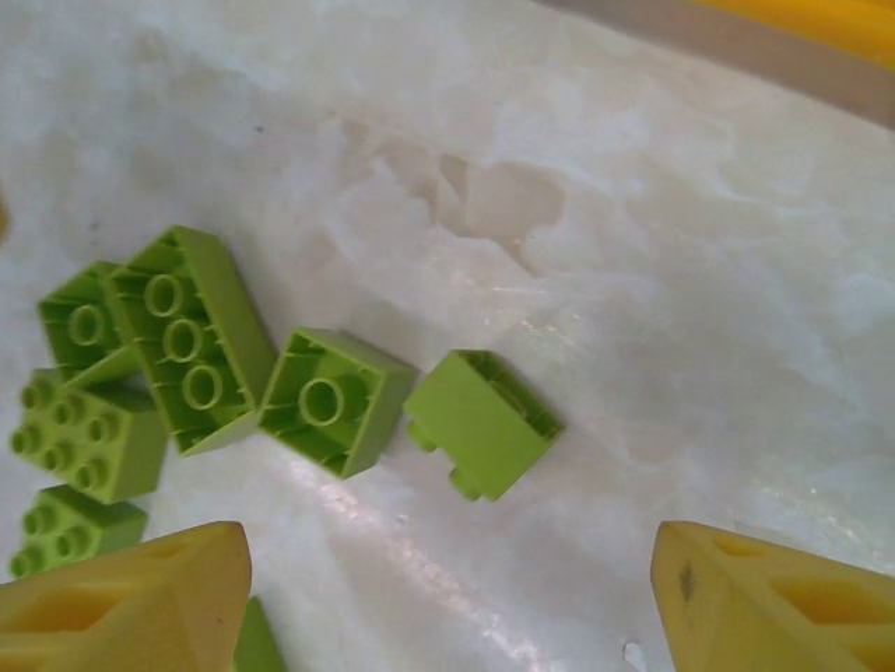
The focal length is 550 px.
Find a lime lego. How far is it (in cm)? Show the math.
Pixel: (483, 420)
Endpoints: (429, 373), (526, 470)
Size in the image = √((526 - 429)² + (470 - 373)²) = 137 px
Actual size ≈ 3.1 cm
Distance = focal length × actual size / size in the image = 550 × 3.1 / 137 = 12.4 cm
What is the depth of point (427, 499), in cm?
16.3
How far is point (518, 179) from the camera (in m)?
0.156
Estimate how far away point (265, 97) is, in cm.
18.4
